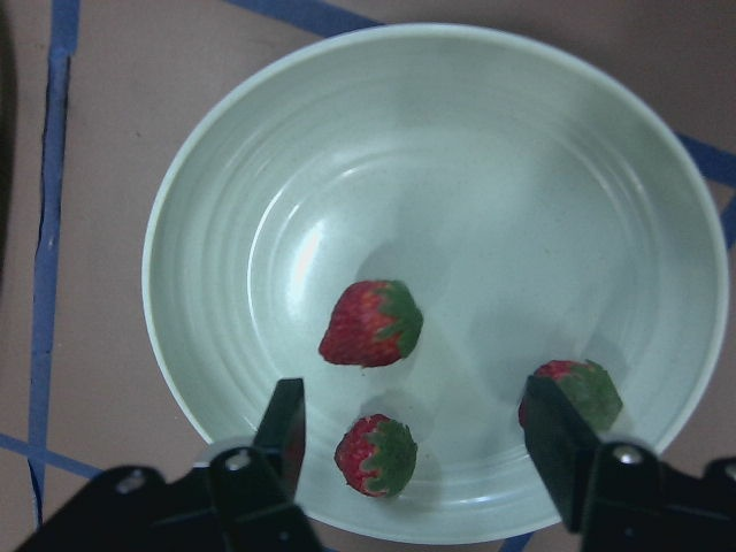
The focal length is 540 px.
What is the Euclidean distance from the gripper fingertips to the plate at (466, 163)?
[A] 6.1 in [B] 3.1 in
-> [B] 3.1 in
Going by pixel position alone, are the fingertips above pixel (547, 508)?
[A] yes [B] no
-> [A] yes
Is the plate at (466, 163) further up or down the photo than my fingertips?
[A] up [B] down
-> [A] up
